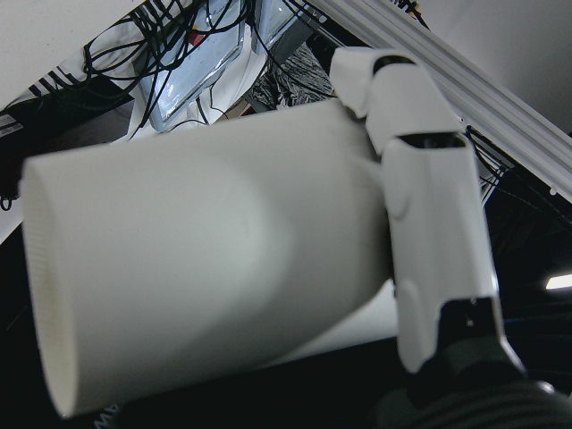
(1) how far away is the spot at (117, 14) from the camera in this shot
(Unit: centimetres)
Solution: approximately 47.8 centimetres
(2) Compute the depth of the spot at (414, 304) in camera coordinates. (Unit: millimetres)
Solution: approximately 95 millimetres
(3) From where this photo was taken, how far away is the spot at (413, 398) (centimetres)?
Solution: approximately 9.5 centimetres
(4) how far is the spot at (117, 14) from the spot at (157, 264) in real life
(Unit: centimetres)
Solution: approximately 47.9 centimetres
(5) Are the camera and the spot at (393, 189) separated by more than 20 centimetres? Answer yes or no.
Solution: no
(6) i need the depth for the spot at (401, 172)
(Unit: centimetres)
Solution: approximately 9.9 centimetres
